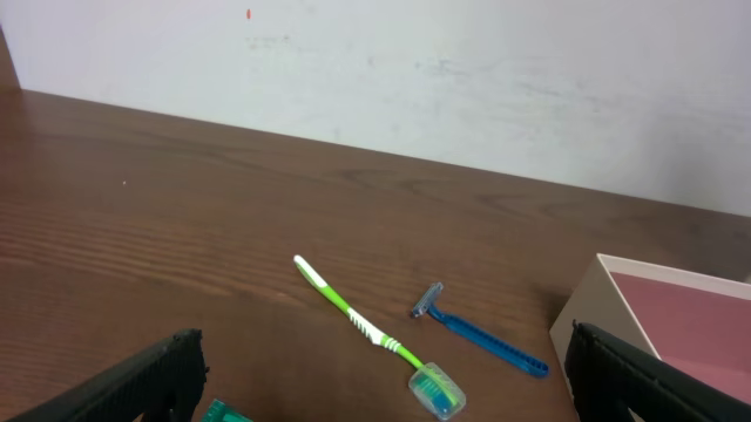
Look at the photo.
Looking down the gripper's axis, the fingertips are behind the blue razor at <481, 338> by 16.9 centimetres.
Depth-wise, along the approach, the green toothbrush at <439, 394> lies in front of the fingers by 10.6 centimetres.
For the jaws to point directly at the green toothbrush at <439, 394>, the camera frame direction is down.
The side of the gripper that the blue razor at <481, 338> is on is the right.
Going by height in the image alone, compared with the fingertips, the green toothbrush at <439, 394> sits lower.
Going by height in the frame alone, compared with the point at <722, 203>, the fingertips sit lower.
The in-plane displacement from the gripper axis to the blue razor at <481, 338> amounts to 8.6 centimetres to the right and 16.3 centimetres down.
